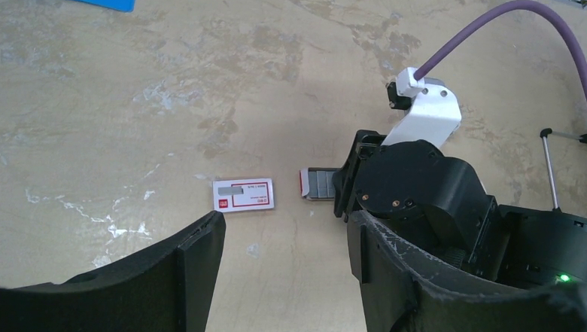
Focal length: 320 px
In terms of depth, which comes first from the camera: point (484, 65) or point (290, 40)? Point (290, 40).
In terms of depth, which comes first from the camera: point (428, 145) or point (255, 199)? Point (428, 145).
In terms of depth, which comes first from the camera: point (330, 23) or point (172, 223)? Point (172, 223).
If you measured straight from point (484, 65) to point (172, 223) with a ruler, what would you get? About 56.5 centimetres.
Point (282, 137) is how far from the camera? About 42.4 centimetres.
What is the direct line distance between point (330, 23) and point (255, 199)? About 29.9 centimetres.
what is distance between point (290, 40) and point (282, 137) About 15.0 centimetres.
